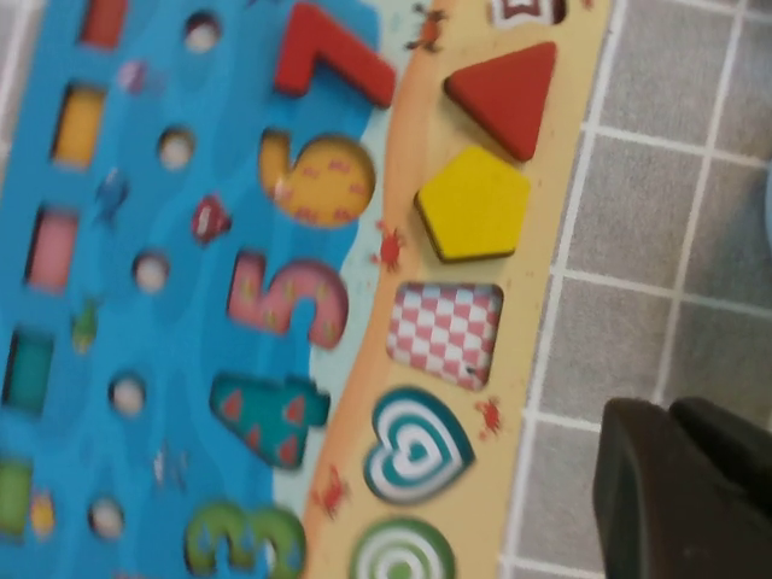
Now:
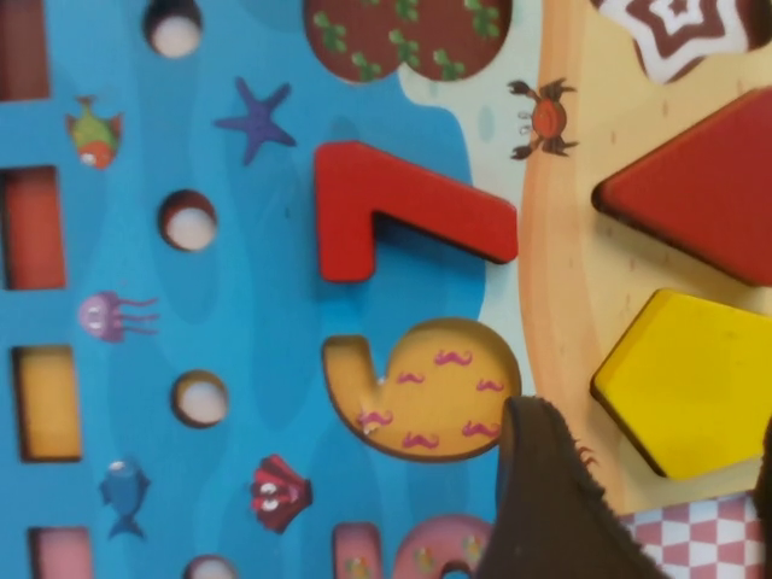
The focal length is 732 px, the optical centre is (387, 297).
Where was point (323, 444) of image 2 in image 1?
[246, 195]
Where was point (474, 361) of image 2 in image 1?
[351, 172]
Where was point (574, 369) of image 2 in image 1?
[409, 186]
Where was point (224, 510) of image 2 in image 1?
[172, 222]
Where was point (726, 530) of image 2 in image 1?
[475, 313]
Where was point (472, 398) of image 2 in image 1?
[343, 195]
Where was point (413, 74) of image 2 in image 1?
out of view
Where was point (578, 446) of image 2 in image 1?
[398, 233]
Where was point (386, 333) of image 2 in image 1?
[303, 135]
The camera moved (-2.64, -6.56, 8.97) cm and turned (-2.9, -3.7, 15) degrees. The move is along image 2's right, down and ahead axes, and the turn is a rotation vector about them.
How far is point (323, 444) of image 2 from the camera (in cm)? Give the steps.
Match in image 1: (246, 195)
Lens distortion: small
Corrected for the turn = (246, 195) rotated by (2.9, 3.7, -15) degrees = (267, 193)
Shift in y = 193 - 444 = -251 px
Pixels from centre = 193 - 297 = -104 px
Depth = (focal length × move down - pixels from centre × move ahead) / shift = (732 × (-6.56) - (-104) × 8.97) / (-251) = (-4801.92 - (-932.88)) / (-251) = -3869.04 / (-251) = 15.4 cm
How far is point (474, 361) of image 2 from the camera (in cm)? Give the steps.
Match in image 1: (351, 172)
Lens distortion: small
Corrected for the turn = (351, 172) rotated by (2.9, 3.7, -15) degrees = (361, 142)
Shift in y = 142 - 361 = -219 px
Pixels from centre = 142 - 297 = -155 px
Depth = (focal length × move down - pixels from centre × move ahead) / shift = (732 × (-6.56) - (-155) × 8.97) / (-219) = (-4801.92 - (-1390.35)) / (-219) = -3411.57 / (-219) = 15.6 cm
